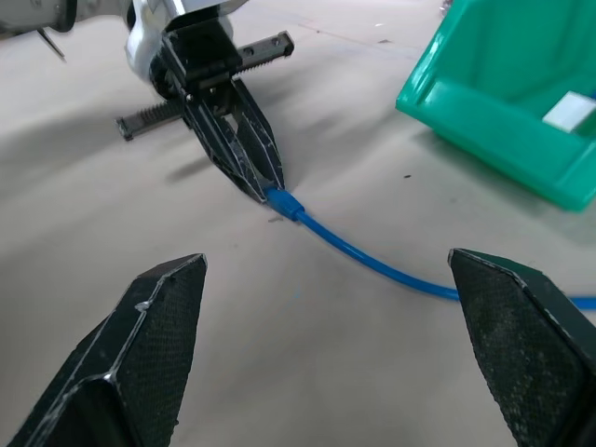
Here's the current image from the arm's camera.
Estimate how far from the lens the surface at (264, 271) is. (Unit: centimetres) Leave out the unit. -> 16.4
What is the depth value of the bin seen at (483, 121) in centimetres? Leave out the unit. -> 16.9
So how far away from us is the surface at (309, 133) in this picture in centimetres? Leave out the unit. -> 23.4
What's nearer the camera in this picture, the surface at (273, 291) or the surface at (346, 125)? -> surface at (273, 291)
How much larger is the depth of the surface at (478, 67) than that of the surface at (501, 193) in centimetres? Leave out the unit. -> 2.9
